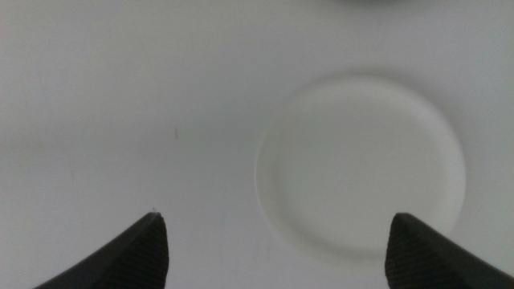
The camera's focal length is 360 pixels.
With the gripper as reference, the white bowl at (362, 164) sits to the right.
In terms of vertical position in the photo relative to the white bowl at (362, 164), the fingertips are further down.
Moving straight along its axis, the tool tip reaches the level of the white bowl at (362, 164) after 21.1 centimeters.
